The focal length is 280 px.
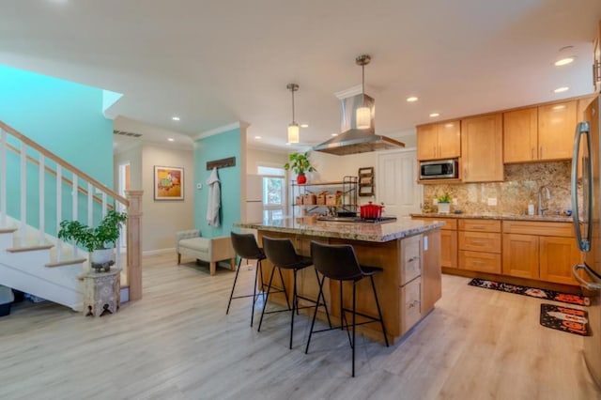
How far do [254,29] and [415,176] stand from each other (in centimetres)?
407

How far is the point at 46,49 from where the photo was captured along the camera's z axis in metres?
2.43

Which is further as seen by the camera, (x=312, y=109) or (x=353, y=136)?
(x=312, y=109)

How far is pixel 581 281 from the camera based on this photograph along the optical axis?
6.02 ft

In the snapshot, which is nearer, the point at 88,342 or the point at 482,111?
the point at 88,342

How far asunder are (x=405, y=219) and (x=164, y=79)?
3137mm

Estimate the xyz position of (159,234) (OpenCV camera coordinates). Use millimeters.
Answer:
(-3069, 744, 6168)

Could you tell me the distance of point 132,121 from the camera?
4.65 meters

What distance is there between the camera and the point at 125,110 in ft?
13.3

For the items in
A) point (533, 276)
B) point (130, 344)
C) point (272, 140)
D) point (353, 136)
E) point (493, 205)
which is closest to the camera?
point (130, 344)

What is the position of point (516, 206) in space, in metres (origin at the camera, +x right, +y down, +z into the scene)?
(3.23, 0.09, 4.24)

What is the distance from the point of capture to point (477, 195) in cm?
459

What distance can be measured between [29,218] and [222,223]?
100 inches

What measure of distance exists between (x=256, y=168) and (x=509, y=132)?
491 centimetres

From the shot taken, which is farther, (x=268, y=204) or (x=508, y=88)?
(x=268, y=204)

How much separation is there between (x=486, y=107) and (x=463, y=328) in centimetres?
300

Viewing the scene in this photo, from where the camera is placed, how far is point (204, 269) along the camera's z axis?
15.8 feet

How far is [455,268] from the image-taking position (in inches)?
168

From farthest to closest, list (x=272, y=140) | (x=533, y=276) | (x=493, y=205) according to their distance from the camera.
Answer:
1. (x=272, y=140)
2. (x=493, y=205)
3. (x=533, y=276)

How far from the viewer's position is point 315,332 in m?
2.47

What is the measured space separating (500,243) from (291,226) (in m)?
3.15

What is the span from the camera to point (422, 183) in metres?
4.88

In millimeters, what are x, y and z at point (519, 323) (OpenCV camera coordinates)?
(2058, 1159, 2666)
